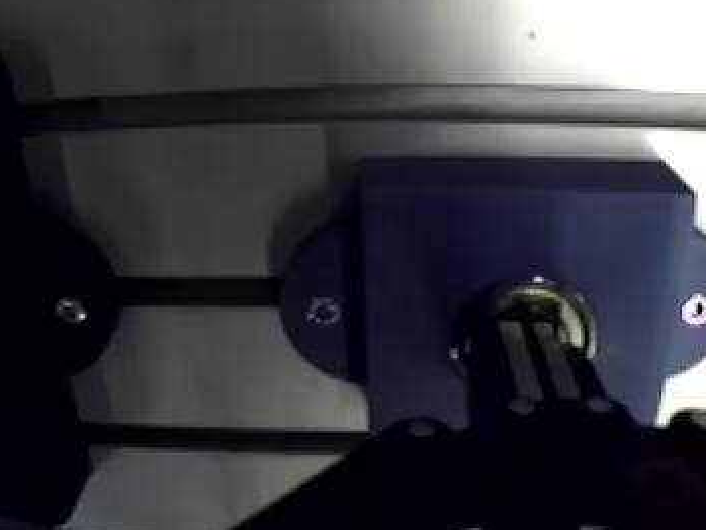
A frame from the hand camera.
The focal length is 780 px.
The blue housing @ (413, 235) and the spot at (132, 197): which is further from the camera?
[1] the blue housing @ (413, 235)
[2] the spot at (132, 197)
=> 2
What's the camera's distance to the bearing @ (565, 306)?
[1] 171 millimeters
[2] 105 millimeters
[3] 65 millimeters
[4] 40 millimeters
=> 1
Is the gap between the camera and the spot at (300, 41) smaller than 400 millimeters?
[1] No
[2] Yes
=> 2
How far off is the spot at (454, 85) from whoever took this picture?
[1] 179 millimeters
[2] 104 millimeters
=> 1
How much more depth does the spot at (263, 330) have than the spot at (692, 494)?
[1] 70 millimeters
[2] 171 millimeters
[3] 110 millimeters
=> 3
So how far away from us is the spot at (662, 276) in this picture?
[1] 108 millimeters
[2] 170 millimeters
=> 2
